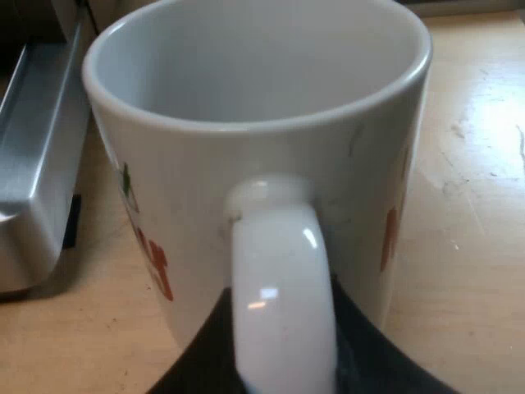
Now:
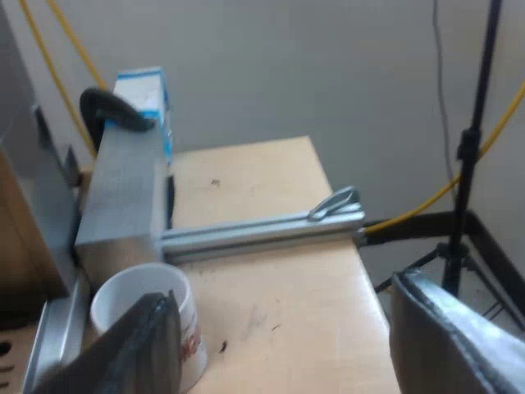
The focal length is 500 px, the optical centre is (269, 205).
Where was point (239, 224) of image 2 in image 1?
out of view
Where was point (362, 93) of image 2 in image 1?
out of view
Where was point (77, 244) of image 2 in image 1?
out of view
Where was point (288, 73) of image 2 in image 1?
out of view
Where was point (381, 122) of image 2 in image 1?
out of view
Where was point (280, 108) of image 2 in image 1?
out of view
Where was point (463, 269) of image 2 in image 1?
out of view
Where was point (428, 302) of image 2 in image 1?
out of view
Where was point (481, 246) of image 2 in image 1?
out of view
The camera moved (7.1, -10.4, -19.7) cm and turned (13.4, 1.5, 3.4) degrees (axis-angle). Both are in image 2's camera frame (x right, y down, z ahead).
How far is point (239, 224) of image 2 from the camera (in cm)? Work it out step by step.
Same point in image 1: out of view, so can't triangulate
Estimated depth ≈ 59.5 cm
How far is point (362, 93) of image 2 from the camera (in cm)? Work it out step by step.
Same point in image 1: out of view, so can't triangulate
Estimated depth ≈ 137.8 cm
